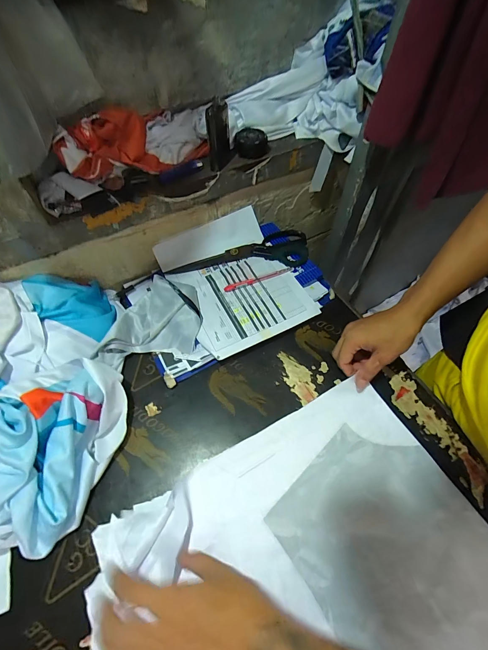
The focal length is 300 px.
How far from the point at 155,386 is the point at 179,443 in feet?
0.330

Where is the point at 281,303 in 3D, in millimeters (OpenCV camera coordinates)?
(67, -38, 551)

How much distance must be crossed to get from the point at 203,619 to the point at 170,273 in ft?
1.606

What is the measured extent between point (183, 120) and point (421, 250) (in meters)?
1.021

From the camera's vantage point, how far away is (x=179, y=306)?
0.538 m

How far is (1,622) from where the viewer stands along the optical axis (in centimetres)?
34.7

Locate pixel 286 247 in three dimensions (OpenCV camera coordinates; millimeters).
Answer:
(85, -156, 609)

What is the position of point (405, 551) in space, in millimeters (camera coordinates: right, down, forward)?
(196, 275, 369)

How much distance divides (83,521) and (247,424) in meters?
0.245

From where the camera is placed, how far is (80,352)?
0.467 m

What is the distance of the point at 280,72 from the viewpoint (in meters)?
0.527

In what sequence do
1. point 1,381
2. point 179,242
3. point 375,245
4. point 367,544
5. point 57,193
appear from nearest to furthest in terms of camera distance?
point 367,544, point 1,381, point 57,193, point 179,242, point 375,245

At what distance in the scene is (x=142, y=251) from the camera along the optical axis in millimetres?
579

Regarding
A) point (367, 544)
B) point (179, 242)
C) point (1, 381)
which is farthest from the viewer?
point (179, 242)

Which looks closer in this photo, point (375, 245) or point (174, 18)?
point (174, 18)

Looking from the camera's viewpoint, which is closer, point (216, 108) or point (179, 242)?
point (216, 108)

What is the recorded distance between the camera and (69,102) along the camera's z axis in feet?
1.351

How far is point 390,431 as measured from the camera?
0.445 meters

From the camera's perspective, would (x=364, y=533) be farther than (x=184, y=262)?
No

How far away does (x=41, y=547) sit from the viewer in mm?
370

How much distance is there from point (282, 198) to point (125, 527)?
2.083ft

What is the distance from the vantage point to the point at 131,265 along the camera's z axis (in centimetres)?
58.8

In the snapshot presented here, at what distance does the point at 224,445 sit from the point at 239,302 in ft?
0.792
